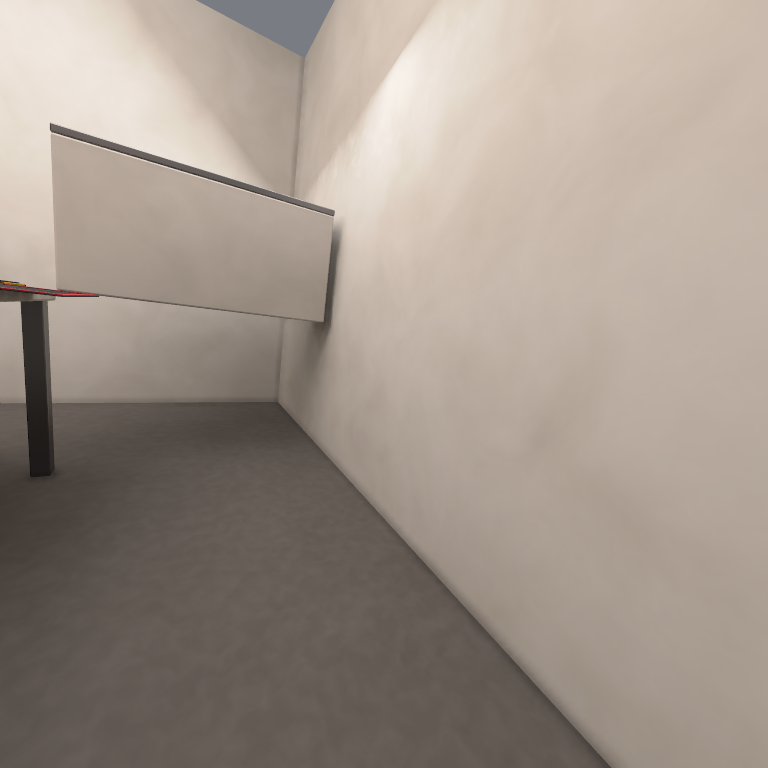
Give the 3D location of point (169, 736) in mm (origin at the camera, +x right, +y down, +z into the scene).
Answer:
(-388, 638, 611)

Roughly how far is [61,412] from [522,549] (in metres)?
2.61

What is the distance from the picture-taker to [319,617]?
0.89 m

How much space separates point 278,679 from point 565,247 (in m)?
1.14

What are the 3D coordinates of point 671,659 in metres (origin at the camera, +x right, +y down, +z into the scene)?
(0.492, 0.471, 0.577)

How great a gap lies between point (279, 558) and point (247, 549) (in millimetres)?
115

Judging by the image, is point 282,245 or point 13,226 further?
point 13,226

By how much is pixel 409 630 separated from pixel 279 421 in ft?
5.81

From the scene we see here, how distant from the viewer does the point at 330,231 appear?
178.8 cm

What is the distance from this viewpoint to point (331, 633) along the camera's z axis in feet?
2.79

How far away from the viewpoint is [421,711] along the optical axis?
705 mm

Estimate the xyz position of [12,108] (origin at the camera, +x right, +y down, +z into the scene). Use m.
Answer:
(-2.020, -1.498, 1.836)

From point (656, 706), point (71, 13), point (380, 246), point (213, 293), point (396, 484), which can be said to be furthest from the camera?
point (71, 13)

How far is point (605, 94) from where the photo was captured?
2.260 ft

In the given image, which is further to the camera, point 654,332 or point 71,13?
point 71,13

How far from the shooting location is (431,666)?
2.632 feet

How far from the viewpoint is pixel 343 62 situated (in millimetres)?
1853

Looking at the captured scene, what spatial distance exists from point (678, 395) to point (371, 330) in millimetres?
1121

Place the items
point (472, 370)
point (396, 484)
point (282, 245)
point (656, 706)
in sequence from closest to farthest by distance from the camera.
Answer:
point (656, 706), point (472, 370), point (396, 484), point (282, 245)

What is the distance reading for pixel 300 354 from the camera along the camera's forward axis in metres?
2.40

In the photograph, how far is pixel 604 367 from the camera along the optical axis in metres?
0.68

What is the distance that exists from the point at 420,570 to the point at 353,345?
1.01 m

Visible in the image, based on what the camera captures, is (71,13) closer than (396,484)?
No
